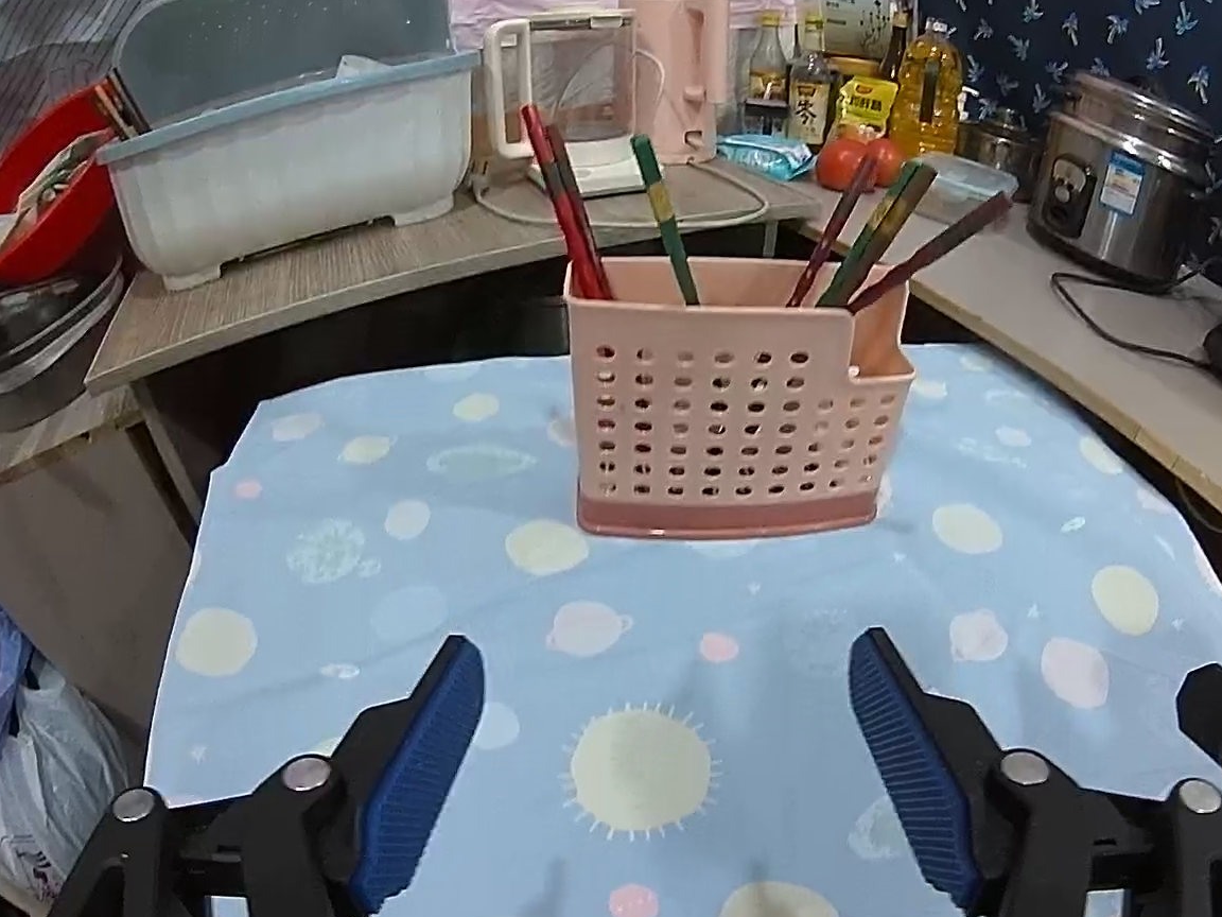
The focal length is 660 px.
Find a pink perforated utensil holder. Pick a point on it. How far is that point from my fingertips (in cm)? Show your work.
Where the fingertips would meet: pixel (661, 637), depth: about 13.1 cm
Pink perforated utensil holder: pixel (734, 416), depth: about 33.4 cm
Ahead = object depth - fingertip depth = 33.4 - 13.1 = 20.3 cm
Right of the fingertips: about 3.7 cm
Down from the fingertips: about -6.1 cm
Distance = sqrt(ahead^2 + right^2 + down^2) = sqrt(20.3^2 + 3.7^2 + (-6.1)^2) = 21.5 cm
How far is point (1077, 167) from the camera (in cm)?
64.6
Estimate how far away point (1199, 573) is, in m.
0.357
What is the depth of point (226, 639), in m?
0.294
